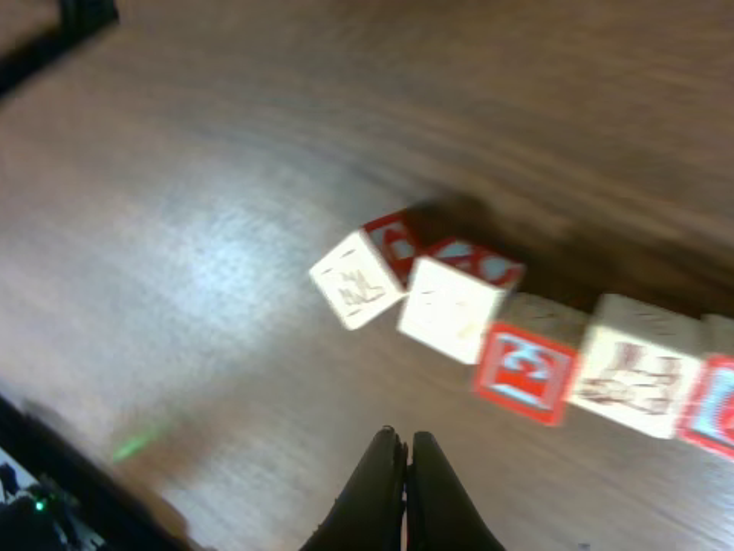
I want to know how far the spot at <705, 241> is from the camera.
Options: 145 millimeters | 286 millimeters
145 millimeters
I want to know how far the spot at <731, 273> is from the camera.
Options: 144 millimeters | 89 millimeters | 377 millimeters | 233 millimeters
144 millimeters
I want to know how far the spot at <228, 86> is from the camera.
Options: 227 millimeters | 134 millimeters | 386 millimeters
227 millimeters
I want to know how far the spot at <413, 418> is from the camera.
Options: 227 millimeters | 105 millimeters | 154 millimeters
227 millimeters
I want to know how far the spot at <659, 484> is from the camera.
Options: 119 millimeters | 175 millimeters
175 millimeters
I want to know how far the spot at <98, 115> is from the camera.
Options: 192 millimeters | 282 millimeters
282 millimeters
Can you tell how far the spot at <32, 202> is from the camera?
Options: 200 millimeters | 346 millimeters
346 millimeters
